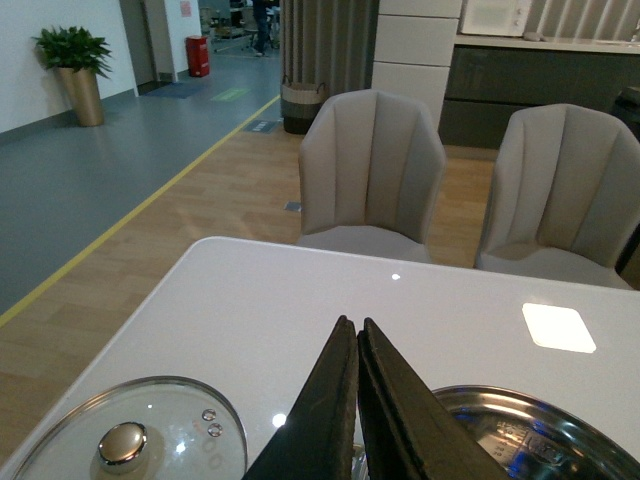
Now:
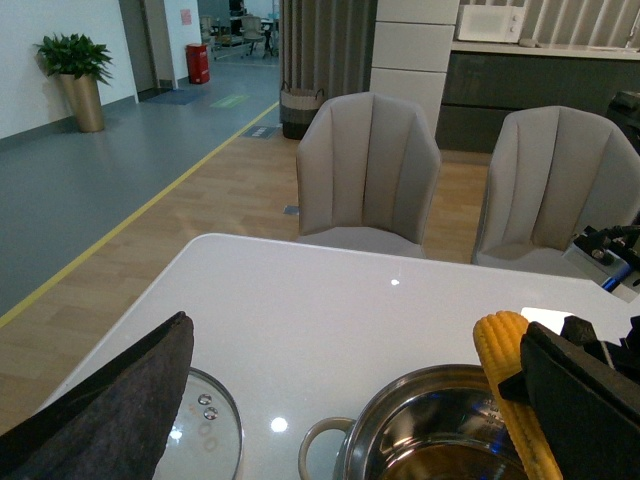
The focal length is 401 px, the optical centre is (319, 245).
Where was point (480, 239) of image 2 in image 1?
[484, 239]
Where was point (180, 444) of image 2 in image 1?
[184, 462]
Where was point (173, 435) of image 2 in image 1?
[176, 450]
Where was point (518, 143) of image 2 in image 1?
[524, 142]
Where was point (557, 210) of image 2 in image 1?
[563, 210]
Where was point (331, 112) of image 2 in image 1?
[334, 110]
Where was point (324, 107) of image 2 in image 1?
[327, 105]
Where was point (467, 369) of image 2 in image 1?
[478, 390]
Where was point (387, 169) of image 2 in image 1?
[391, 168]
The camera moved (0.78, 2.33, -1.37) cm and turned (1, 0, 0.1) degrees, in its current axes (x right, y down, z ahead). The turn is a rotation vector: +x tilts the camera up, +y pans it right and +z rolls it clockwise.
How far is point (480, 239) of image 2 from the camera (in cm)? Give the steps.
Match in image 1: (484, 239)
Lens distortion: small
Corrected for the turn = (484, 239) rotated by (-1, 0, -0.1) degrees = (484, 246)
Parallax in y = 246 − 239 = 7 px, too small to triangulate
Depth by eye ≈ 135.0 cm
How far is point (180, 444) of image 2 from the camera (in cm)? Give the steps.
Match in image 1: (184, 462)
Lens distortion: small
Corrected for the turn = (184, 462) rotated by (-1, 0, -0.1) degrees = (183, 471)
Parallax in y = 471 − 444 = 27 px
Pixels from centre = 471 − 245 = 226 px
Depth = (focal length × move down − pixels from centre × move ahead) ÷ parallax = (401 × 2.33 − 226 × (-1.37)) ÷ 27 = (934.33 − (-309.62)) ÷ 27 = 1243.95 ÷ 27 = 46.1 cm
